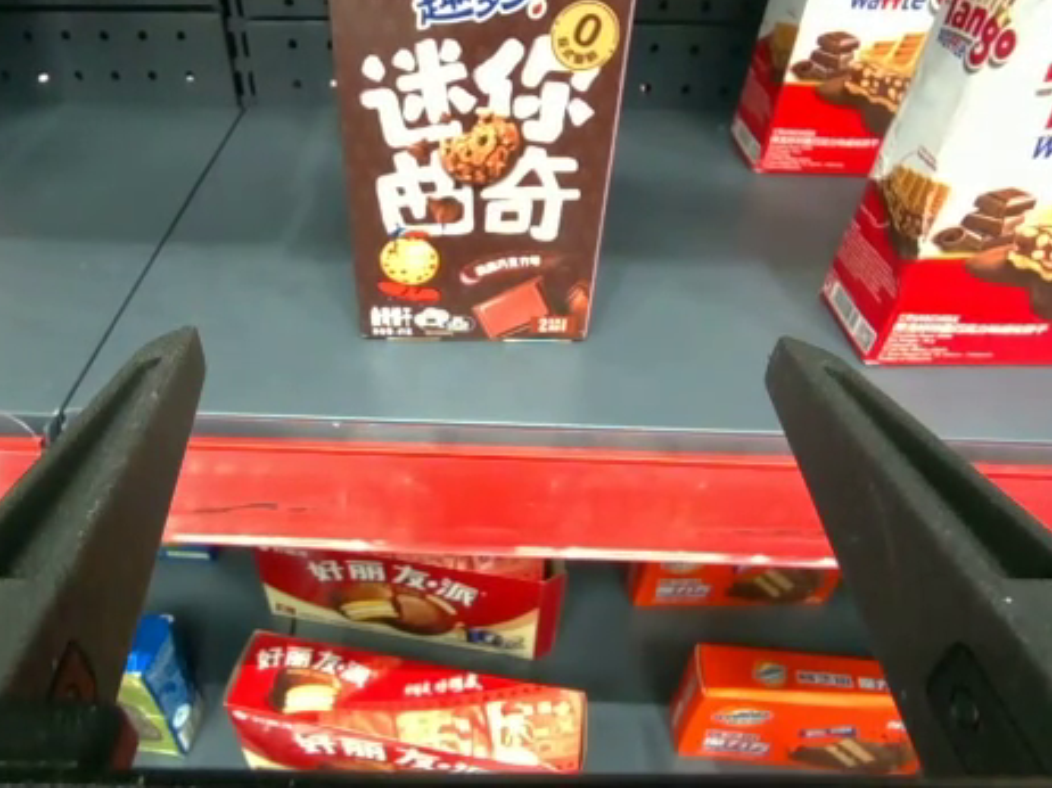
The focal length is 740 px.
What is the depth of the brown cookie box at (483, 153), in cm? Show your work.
True size ≈ 7.8 cm
Edges: (347, 153), (611, 153)
Apparent size = 611 - 347 = 264 px
Depth = focal length × true size / apparent size = 740 × 7.8 / 264 = 21.9 cm
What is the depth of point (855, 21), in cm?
30.7
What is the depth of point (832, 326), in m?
0.270
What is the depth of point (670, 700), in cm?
55.6
